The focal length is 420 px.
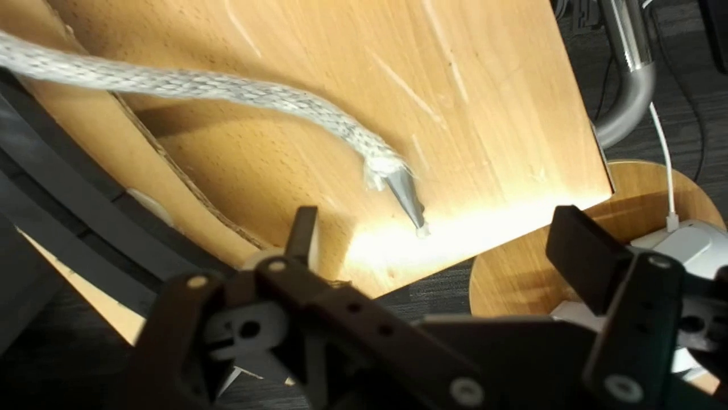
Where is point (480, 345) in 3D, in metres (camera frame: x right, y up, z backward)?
(0.024, -0.029, -0.088)

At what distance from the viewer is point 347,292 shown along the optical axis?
9.4 cm

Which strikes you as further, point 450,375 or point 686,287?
point 686,287

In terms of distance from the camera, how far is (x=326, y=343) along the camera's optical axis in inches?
3.67

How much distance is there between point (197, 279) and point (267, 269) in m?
0.02

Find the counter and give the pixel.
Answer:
(483, 114)

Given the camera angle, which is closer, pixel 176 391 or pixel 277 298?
pixel 176 391

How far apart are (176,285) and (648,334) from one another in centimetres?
10.4

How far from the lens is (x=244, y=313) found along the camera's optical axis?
10.9 cm

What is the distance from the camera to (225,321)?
0.11 meters

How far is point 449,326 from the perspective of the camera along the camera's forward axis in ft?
0.31

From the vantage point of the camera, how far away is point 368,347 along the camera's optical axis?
7.9 centimetres

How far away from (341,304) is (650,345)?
0.197ft

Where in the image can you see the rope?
[227, 88]

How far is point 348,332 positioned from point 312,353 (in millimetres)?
19

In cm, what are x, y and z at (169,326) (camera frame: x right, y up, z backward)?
(-4.2, -2.5, -8.9)

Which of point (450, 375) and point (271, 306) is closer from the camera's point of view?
point (450, 375)

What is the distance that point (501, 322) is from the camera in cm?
9.6

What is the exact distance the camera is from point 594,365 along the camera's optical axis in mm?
72
